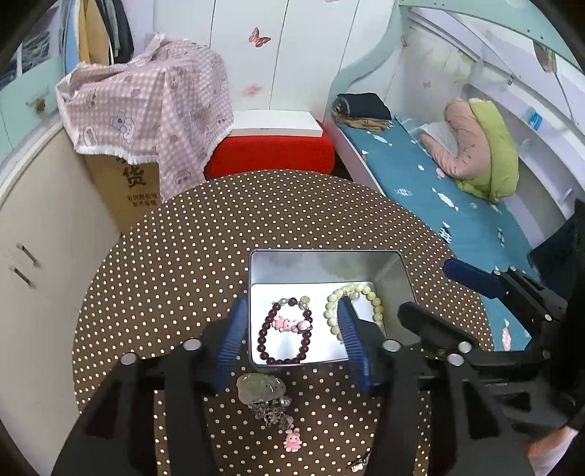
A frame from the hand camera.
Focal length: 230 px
What distance is the point at (415, 291) from the camera at?
=> 26 centimetres
From where this photo was taken, how far away is the point at (331, 146)?
=> 121 centimetres
Give an estimate of the distance between the point at (273, 331) and the point at (331, 146).
=> 122 centimetres
If I'm looking through this camera, how far away is the point at (313, 78)?
=> 114 centimetres
Where along the depth axis is the point at (244, 413), counting from the camera?
=> 16 centimetres
Looking at this photo, is the point at (483, 177) or the point at (211, 218) farther from where the picture was taken?
=> the point at (483, 177)
Where along the depth axis is the point at (273, 331), counting from the camera?
=> 21 centimetres
Work out how far the point at (483, 177) is from the point at (313, 78).
=> 119 centimetres
